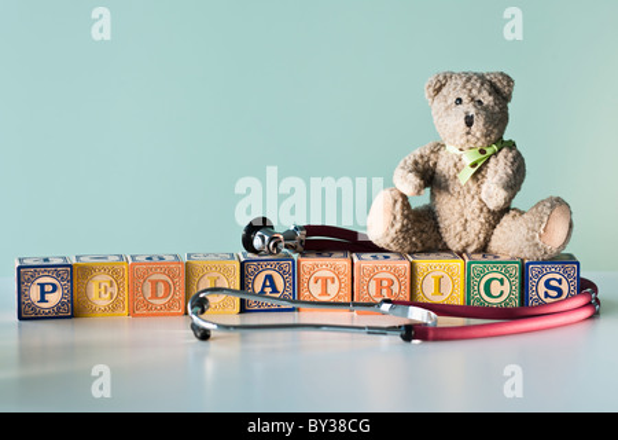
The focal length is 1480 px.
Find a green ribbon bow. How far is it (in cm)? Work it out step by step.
Position in the image: (477, 157)
Opposite edges: (458, 175), (511, 140)
Size in pixels = √((511 − 458)² + (175 − 140)²) = 64 px
Actual size ≈ 5.2 cm
Depth = focal length × actual size / size in pixels = 1480 × 5.2 / 64 = 120.2 cm
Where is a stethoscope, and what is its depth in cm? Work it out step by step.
Position in the image: (390, 308)
Opposite edges: (192, 296), (596, 312)
Size in pixels = √((596 − 192)² + (312 − 296)²) = 404 px
Actual size ≈ 31.2 cm
Depth = focal length × actual size / size in pixels = 1480 × 31.2 / 404 = 114.3 cm
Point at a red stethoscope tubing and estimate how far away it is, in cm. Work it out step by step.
Position in the image: (511, 316)
Opposite edges: (415, 330), (599, 303)
Size in pixels = √((599 − 415)² + (330 − 303)²) = 186 px
Actual size ≈ 14.4 cm
Depth = focal length × actual size / size in pixels = 1480 × 14.4 / 186 = 114.6 cm
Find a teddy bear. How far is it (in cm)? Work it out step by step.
Position in the image: (468, 182)
Opposite edges: (452, 72), (477, 250)
Size in pixels = √((477 − 452)² + (250 − 72)²) = 180 px
Actual size ≈ 14.7 cm
Depth = focal length × actual size / size in pixels = 1480 × 14.7 / 180 = 120.9 cm
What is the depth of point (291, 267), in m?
1.174
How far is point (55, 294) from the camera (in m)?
1.151
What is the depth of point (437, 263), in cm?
117.5
